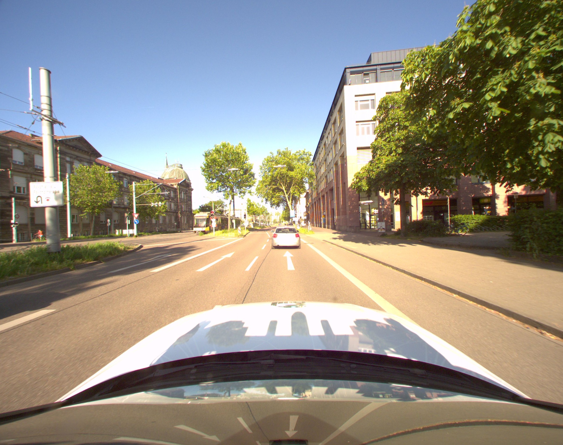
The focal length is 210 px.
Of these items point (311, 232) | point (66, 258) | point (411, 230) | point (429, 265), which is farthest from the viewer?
point (311, 232)

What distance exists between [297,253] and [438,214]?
97.8ft

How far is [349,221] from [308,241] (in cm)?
1049

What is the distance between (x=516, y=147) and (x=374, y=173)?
27.8 feet

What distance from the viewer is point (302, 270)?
6.91 metres

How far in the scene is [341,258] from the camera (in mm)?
9138

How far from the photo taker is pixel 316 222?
209 ft

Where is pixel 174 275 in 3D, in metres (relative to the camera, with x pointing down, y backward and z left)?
(1.65, -6.48, 3.40)

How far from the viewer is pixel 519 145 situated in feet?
19.8

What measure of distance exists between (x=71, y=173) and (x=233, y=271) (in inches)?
2023

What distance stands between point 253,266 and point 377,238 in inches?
460

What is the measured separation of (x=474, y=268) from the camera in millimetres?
5881

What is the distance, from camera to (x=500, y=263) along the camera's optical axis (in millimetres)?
6162

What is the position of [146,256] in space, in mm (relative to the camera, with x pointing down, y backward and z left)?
(1731, -10580, 6959)

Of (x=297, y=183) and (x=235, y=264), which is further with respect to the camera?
(x=297, y=183)

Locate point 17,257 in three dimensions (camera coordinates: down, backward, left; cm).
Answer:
(119, -704, 894)

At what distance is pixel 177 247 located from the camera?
47.2 ft

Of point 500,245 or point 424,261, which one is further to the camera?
point 500,245

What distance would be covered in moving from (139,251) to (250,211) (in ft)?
151

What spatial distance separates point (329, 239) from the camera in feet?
60.9

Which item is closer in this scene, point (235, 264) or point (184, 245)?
point (235, 264)

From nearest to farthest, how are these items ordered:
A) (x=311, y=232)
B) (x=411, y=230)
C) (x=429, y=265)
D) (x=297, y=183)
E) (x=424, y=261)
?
(x=429, y=265) < (x=424, y=261) < (x=411, y=230) < (x=311, y=232) < (x=297, y=183)

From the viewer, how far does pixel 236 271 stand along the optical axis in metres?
6.77
